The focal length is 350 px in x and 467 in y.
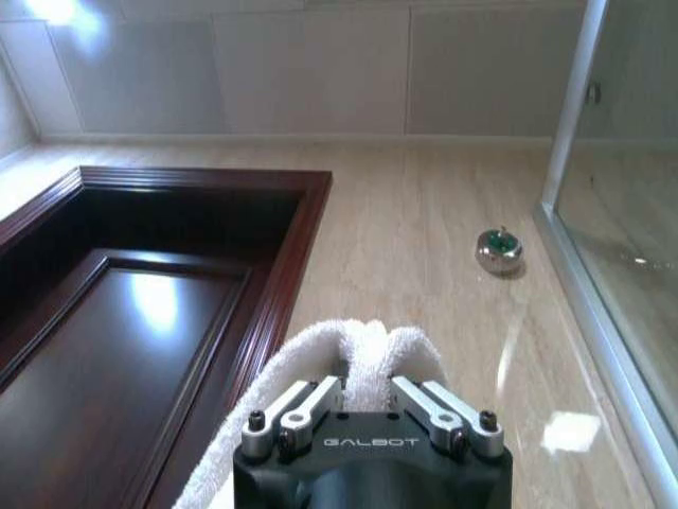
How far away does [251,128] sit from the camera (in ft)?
3.92

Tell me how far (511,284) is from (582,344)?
14.1 cm

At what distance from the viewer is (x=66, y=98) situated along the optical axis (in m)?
1.27

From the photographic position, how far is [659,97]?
1.659 ft

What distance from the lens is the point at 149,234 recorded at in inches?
40.83

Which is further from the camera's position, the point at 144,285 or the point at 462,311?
the point at 144,285

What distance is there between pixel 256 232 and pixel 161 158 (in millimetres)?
469

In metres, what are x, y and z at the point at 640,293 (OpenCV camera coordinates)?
(0.442, 0.040, 0.510)

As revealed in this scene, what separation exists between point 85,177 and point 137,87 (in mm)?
311

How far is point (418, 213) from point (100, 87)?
1189 mm

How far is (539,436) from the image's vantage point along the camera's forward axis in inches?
18.32

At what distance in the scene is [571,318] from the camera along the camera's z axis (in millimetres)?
601

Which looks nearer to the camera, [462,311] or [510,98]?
[462,311]

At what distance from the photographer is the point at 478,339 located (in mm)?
581

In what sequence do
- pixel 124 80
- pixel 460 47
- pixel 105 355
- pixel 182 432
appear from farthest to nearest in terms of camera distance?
1. pixel 124 80
2. pixel 460 47
3. pixel 105 355
4. pixel 182 432

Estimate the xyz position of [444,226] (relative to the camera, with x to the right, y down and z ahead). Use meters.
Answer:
(0.235, -0.056, 0.807)

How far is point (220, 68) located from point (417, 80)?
2.089ft

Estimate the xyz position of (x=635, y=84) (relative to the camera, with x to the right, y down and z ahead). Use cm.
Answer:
(47.1, -21.1, 55.6)

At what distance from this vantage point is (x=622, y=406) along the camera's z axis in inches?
18.63

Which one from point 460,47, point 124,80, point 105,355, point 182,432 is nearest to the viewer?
point 182,432

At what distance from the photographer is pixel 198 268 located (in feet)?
3.07

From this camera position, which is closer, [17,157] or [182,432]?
[182,432]

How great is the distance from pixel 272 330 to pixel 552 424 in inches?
17.34
